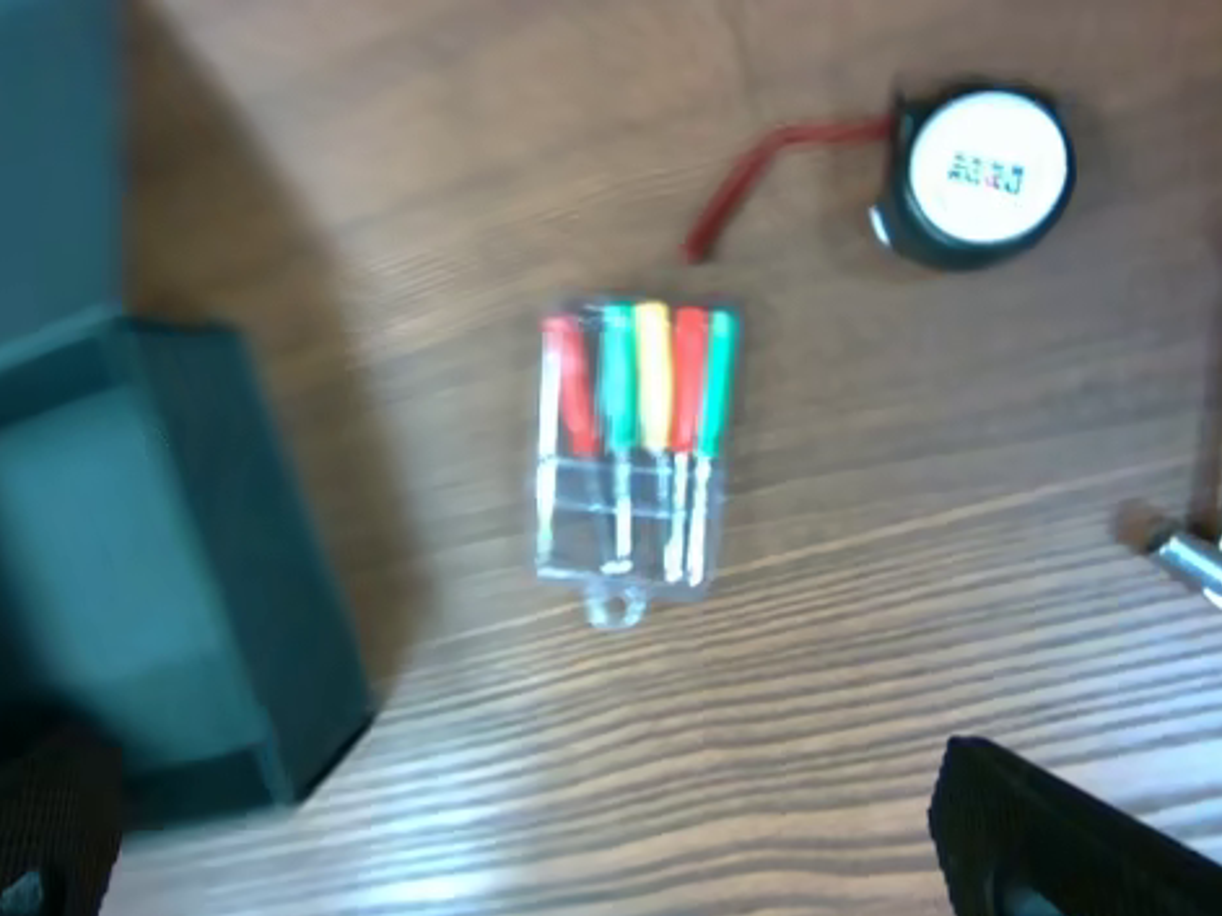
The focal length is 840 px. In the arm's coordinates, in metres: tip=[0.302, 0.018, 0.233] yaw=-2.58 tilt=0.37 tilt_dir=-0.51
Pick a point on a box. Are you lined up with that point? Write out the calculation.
Box: pixel (16, 520)
Where the gripper would land: (641, 490)
Gap right in the picture ~ -0.286 m
Gap up in the picture ~ -0.024 m
Picture right, in the arm's axes = (cos(yaw), sin(yaw)) = (cos(-2.58), sin(-2.58)) = (-0.846, -0.533)
Picture up, in the arm's axes = (-sin(yaw), cos(yaw)) = (0.533, -0.846)
Move = gap right * picture right + gap up * picture up = -0.286 * (-0.846, -0.533) + (-0.024) * (0.533, -0.846) = (0.229, 0.173) m
Target = tip + move = (0.302, 0.018) + (0.229, 0.173) = (0.531, 0.191) m
Distance to move = sqrt(0.229**2 + 0.173**2) = 0.287 m
Lined up (within 0.02 m)? 0.287 >= 0.02, so no
